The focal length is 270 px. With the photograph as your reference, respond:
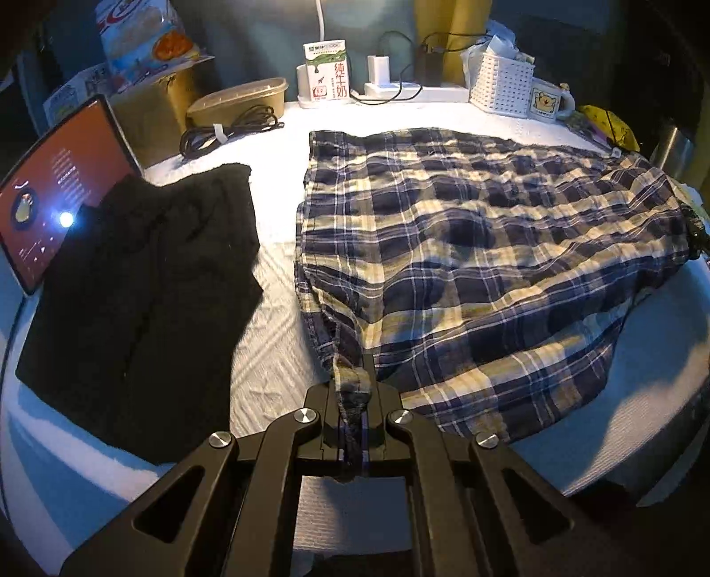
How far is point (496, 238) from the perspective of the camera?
0.17m

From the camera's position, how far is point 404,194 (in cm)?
19.1

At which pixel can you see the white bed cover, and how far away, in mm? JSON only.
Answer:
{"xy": [275, 346], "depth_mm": 148}

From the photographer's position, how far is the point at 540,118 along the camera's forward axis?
343mm

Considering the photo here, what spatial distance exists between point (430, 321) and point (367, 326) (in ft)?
0.11

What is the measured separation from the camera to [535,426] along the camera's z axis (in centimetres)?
9.7

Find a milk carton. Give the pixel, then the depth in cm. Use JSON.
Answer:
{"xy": [327, 73], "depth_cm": 32.3}

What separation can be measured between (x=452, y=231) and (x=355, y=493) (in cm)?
15.9

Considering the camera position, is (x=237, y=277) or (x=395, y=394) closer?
(x=395, y=394)

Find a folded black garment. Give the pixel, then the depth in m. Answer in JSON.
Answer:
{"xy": [147, 284], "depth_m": 0.165}

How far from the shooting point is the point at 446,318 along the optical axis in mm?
137

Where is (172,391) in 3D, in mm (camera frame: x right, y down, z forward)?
(-109, 58, 129)

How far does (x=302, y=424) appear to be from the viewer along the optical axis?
0.248 feet

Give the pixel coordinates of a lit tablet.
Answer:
(53, 195)

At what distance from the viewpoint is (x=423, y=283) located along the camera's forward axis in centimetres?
14.4

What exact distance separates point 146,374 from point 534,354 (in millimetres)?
224

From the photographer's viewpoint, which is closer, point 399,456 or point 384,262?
point 399,456

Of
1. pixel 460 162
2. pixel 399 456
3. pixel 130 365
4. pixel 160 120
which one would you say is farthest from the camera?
pixel 160 120

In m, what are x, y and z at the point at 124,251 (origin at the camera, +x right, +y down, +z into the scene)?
(-0.211, -0.038, 0.180)

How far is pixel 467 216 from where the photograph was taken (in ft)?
0.54

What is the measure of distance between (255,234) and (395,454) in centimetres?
17.5
